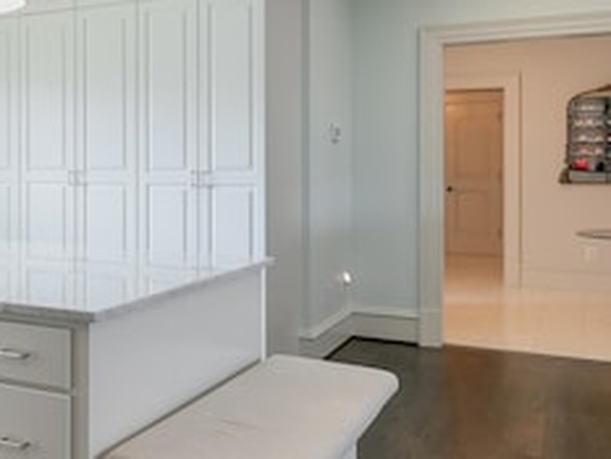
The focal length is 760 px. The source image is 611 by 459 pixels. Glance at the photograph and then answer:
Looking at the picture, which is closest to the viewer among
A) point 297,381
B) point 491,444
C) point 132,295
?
point 132,295

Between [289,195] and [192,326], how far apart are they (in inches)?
82.3

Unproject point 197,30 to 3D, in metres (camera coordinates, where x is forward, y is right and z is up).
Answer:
(3.97, -0.59, 1.08)

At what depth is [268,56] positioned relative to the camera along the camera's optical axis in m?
3.90

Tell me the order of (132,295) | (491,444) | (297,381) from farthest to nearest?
1. (491,444)
2. (297,381)
3. (132,295)

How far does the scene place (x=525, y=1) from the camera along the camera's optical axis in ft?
15.9

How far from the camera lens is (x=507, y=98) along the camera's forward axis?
7.98 meters

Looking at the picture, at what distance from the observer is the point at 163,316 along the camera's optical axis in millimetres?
2056

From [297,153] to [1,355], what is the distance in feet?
9.09

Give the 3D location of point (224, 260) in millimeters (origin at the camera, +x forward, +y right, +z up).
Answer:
(2567, -287, -100)

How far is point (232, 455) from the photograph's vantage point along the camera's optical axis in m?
1.82

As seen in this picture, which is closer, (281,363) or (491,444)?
(281,363)

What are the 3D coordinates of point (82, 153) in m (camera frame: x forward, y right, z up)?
(4.33, -1.33, 0.45)

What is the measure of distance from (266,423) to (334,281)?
295 cm

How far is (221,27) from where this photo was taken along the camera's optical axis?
3.93 m

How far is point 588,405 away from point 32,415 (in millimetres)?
3107

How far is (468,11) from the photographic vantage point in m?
4.97

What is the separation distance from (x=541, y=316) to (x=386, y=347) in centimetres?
173

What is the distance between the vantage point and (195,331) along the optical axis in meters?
2.24

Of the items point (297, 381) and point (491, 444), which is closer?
point (297, 381)

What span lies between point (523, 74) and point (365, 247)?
349cm

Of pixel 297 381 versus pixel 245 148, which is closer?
pixel 297 381

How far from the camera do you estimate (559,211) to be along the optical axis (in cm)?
789
